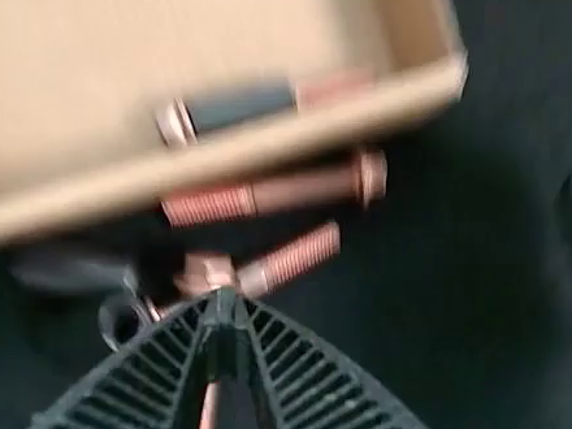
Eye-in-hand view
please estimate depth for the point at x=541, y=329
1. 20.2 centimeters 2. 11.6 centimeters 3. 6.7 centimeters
1. 20.2 centimeters
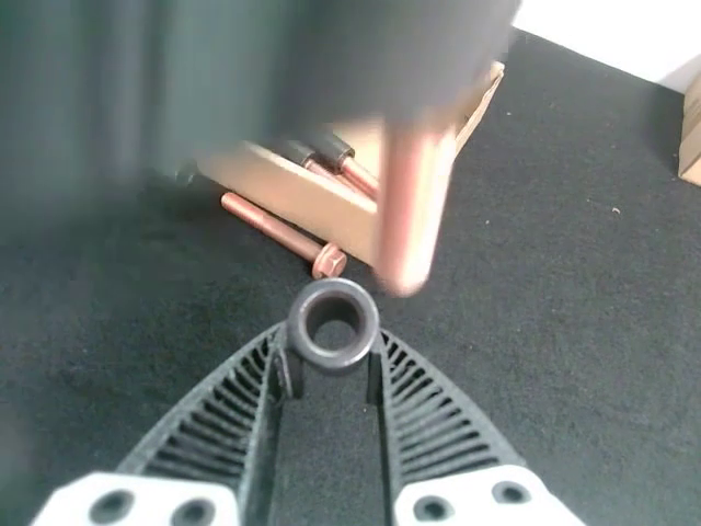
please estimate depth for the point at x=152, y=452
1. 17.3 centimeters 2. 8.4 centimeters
2. 8.4 centimeters
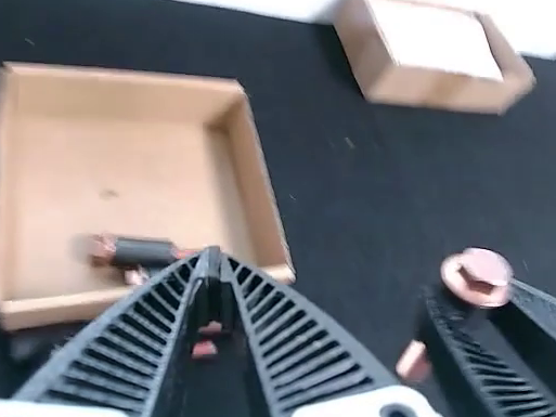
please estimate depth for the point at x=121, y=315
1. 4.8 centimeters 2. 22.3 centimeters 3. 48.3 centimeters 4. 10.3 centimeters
4. 10.3 centimeters
